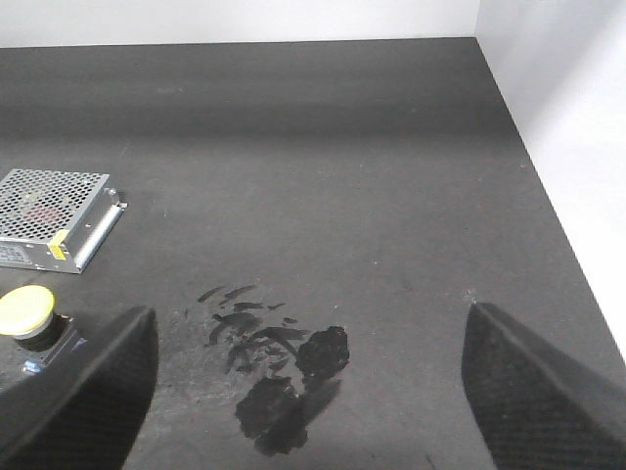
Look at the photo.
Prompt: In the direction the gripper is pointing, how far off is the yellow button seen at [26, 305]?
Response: 18.2 cm.

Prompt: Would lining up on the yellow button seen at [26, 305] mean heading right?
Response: Nope.

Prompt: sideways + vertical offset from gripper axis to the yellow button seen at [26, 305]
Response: Left by 18.7 cm, then down by 9.9 cm.

